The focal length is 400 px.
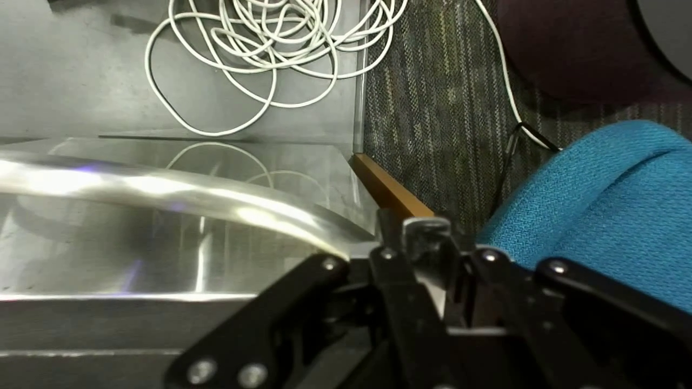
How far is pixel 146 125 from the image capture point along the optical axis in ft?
3.108

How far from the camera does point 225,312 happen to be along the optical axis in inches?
6.89

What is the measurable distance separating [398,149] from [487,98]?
0.268 m

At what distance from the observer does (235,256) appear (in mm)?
225

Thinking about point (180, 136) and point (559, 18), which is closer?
point (559, 18)

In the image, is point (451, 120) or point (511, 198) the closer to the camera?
point (511, 198)

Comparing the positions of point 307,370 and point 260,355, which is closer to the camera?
point 260,355

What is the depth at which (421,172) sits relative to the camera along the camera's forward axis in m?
1.053

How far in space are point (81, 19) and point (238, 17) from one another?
1.130ft

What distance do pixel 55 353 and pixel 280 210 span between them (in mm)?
118

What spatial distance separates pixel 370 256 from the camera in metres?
0.126

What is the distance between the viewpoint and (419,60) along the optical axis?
996mm

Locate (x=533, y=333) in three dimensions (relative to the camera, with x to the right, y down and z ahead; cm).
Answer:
(4.0, 3.0, 8.6)

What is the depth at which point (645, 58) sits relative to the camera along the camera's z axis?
2.140 ft

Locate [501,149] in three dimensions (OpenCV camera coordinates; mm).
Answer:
(416, -121, 1066)

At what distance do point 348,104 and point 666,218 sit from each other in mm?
679

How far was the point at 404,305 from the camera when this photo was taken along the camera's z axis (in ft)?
0.309

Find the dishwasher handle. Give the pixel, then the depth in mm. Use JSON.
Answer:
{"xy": [162, 189], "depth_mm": 219}
